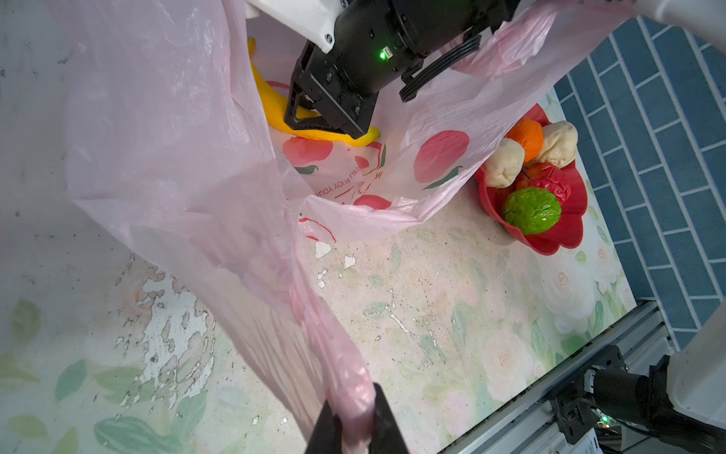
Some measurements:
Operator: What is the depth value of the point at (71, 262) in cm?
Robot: Maybe 21.2 cm.
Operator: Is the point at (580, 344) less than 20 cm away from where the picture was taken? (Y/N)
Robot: N
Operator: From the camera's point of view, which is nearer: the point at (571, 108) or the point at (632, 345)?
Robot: The point at (632, 345) is closer.
